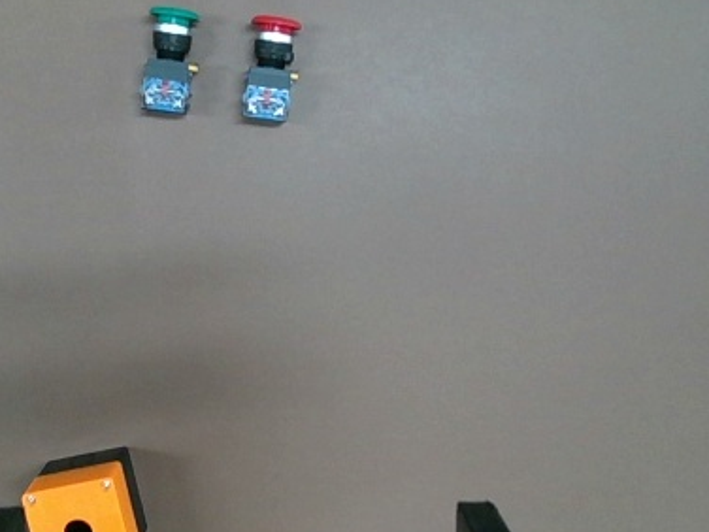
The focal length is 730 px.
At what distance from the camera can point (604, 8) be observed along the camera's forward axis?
59.8cm

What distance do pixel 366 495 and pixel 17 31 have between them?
18.89 inches

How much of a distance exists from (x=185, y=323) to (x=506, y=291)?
0.268 m

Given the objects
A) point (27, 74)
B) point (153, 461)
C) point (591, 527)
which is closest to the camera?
point (27, 74)

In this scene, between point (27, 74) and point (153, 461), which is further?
point (153, 461)

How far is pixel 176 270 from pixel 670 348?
42.4 cm

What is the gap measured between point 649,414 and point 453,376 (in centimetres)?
17.6

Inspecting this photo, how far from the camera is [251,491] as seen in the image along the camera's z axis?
0.626 metres

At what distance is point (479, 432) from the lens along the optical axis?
25.19 inches

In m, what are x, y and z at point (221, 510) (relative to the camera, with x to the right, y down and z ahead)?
(-0.115, 0.211, 0.625)

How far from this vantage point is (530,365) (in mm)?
635

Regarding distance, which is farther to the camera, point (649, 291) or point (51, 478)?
point (649, 291)

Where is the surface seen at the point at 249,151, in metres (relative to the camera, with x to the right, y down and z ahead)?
(-0.085, -0.092, 0.584)

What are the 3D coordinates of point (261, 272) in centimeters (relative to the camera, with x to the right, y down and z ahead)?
(-7.8, 0.5, 59.9)

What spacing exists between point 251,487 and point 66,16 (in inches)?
16.43

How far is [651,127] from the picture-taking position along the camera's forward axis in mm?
616

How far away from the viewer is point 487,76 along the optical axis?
0.596 meters

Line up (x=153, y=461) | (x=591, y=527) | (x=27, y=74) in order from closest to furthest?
1. (x=27, y=74)
2. (x=153, y=461)
3. (x=591, y=527)

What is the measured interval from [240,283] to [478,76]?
25.6cm

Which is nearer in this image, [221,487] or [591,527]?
[221,487]

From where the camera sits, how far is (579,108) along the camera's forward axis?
1.993 ft

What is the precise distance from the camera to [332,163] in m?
0.593

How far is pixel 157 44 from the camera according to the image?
21.34 inches
